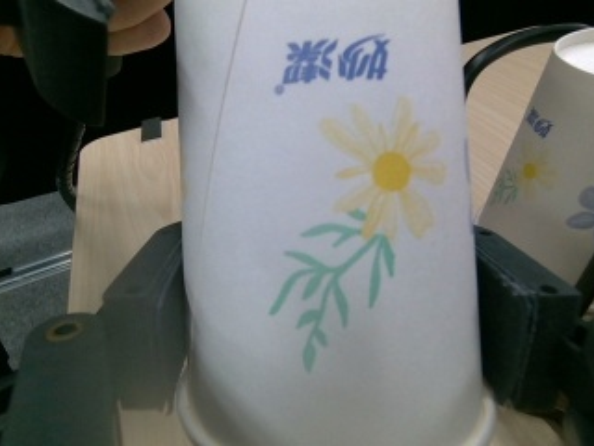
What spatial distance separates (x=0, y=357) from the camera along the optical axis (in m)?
0.419

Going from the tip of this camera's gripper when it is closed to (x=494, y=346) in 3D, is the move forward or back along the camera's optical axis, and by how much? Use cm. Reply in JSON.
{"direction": "back", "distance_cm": 4.6}

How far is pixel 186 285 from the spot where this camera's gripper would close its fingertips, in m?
0.053

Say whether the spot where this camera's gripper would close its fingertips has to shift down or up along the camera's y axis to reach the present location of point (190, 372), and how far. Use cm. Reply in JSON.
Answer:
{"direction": "down", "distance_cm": 1.8}

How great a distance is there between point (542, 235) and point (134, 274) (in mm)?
138

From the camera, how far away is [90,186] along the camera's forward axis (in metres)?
0.347

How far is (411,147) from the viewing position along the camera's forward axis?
54 mm

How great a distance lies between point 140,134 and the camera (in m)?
0.413

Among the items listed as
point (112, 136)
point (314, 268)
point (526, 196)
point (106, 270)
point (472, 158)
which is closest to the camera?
point (314, 268)

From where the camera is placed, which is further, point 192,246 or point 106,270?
point 106,270

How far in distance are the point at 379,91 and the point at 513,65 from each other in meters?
0.480

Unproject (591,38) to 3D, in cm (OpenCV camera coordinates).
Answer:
(10.3, -6.5, 14.3)

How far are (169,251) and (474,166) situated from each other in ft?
0.972

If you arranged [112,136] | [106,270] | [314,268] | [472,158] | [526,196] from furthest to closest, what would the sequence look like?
[112,136]
[472,158]
[106,270]
[526,196]
[314,268]

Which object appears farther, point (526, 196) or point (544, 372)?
point (526, 196)

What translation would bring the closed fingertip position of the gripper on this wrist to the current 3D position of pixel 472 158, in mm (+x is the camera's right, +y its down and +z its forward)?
(134, -58, 213)

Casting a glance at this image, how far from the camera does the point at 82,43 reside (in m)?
0.059

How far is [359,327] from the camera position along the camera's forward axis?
5.2cm

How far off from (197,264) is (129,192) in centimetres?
30.2

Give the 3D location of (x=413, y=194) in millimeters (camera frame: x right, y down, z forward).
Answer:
(15, -4, 54)

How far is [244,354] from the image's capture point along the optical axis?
0.182 ft

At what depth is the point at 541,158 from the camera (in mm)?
136

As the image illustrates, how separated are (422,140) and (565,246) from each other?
0.380 feet

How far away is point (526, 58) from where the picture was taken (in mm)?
456

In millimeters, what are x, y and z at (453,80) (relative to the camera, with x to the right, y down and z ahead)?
(23, -21, 59)

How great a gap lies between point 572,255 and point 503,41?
0.270ft

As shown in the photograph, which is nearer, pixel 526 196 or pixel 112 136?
pixel 526 196
